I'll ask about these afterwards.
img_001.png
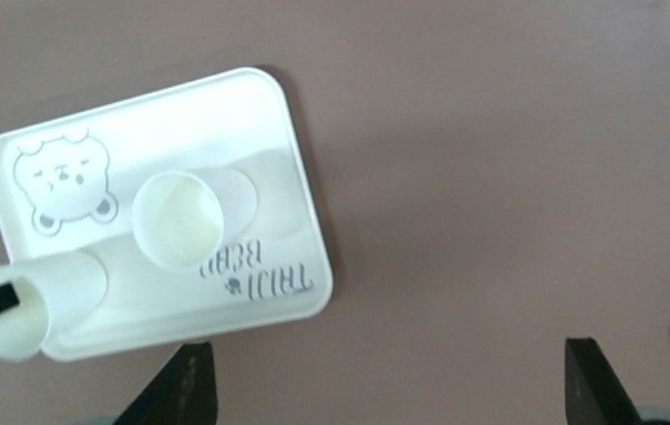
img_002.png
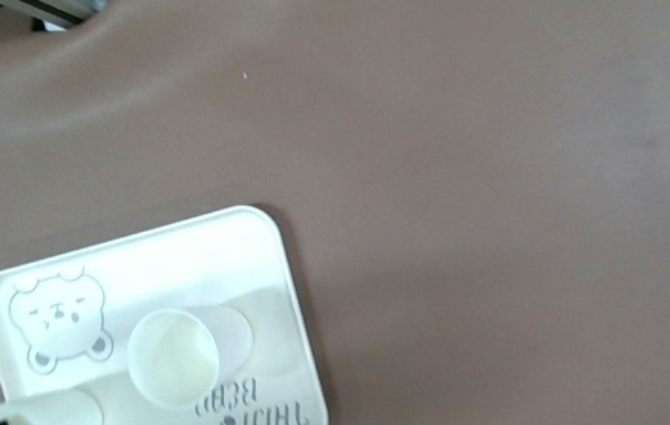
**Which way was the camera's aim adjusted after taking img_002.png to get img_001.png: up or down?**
down

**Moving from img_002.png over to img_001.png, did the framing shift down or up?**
down

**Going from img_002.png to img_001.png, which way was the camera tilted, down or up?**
down

